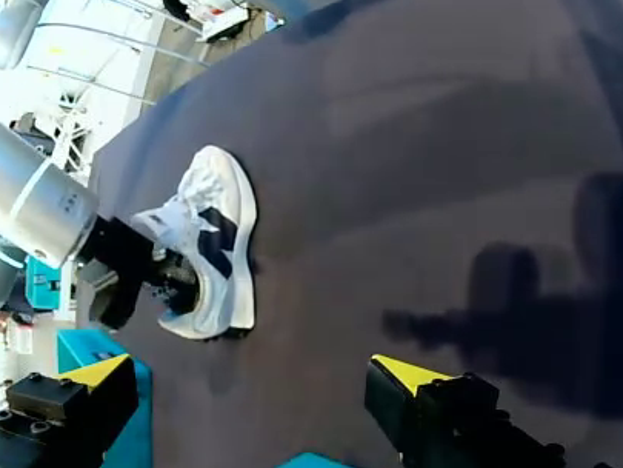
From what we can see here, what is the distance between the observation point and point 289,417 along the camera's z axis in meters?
0.38

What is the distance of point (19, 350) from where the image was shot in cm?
424.5

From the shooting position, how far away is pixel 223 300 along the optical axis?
411 mm

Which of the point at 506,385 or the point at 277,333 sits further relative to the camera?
the point at 277,333

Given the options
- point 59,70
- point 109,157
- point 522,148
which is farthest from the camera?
point 59,70

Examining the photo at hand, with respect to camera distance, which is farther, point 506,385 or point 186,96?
point 186,96

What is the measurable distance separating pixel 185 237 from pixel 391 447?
354 millimetres

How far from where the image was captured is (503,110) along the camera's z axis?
0.28 m

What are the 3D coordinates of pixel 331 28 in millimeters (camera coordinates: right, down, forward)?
(43, -309, 424)

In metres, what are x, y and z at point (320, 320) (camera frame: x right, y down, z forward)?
(0.013, 0.103, 0.378)

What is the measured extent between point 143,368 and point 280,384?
374 millimetres

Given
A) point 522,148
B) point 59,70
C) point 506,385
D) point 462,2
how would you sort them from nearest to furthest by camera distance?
point 506,385, point 522,148, point 462,2, point 59,70

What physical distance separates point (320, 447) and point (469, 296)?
9.89 inches

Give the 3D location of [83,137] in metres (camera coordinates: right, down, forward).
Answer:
(-2.995, -1.337, 3.452)

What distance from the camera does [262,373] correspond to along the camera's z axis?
41.5 cm

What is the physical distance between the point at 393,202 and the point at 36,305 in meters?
1.75

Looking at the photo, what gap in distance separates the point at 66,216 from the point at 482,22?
50.8cm

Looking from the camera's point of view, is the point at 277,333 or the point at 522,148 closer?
the point at 522,148

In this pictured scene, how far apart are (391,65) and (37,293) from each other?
178.5 cm

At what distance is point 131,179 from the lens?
29.72 inches

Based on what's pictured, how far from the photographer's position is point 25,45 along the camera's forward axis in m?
0.34

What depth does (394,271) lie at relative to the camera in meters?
0.34

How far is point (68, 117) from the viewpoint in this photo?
3.46m
